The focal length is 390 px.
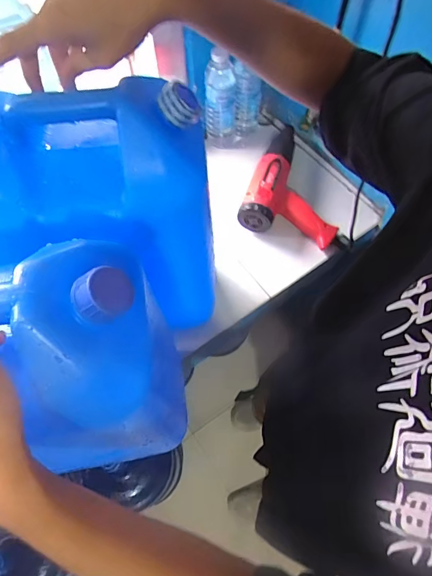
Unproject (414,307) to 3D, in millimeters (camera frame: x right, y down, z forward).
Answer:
(158, 15, 309)

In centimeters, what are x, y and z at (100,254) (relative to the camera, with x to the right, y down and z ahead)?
(-9.4, -2.7, 31.8)

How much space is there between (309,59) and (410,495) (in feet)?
1.253

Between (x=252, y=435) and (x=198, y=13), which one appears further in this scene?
(x=252, y=435)

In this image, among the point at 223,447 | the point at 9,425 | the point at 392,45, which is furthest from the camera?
the point at 223,447

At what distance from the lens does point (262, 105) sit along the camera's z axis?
0.868 meters

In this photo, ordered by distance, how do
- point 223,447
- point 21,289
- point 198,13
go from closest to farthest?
point 21,289, point 198,13, point 223,447

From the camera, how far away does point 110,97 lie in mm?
349

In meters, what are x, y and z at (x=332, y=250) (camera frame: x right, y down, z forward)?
(0.228, -0.073, 0.759)

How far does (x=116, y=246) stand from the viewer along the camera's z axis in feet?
1.152

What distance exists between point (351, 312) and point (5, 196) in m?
0.391

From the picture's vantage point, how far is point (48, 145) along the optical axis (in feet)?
1.300

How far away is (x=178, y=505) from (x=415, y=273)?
4.439 ft

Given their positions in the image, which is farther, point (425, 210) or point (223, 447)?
point (223, 447)

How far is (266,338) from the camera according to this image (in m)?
1.170

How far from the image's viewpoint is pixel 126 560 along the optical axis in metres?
0.260

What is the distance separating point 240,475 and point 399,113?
4.752 ft

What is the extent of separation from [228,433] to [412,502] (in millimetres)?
1350

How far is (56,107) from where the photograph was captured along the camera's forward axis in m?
0.358

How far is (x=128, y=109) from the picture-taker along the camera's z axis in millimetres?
352

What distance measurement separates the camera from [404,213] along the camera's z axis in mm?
355

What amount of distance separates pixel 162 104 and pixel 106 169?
3.59 inches

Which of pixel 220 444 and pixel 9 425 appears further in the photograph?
pixel 220 444
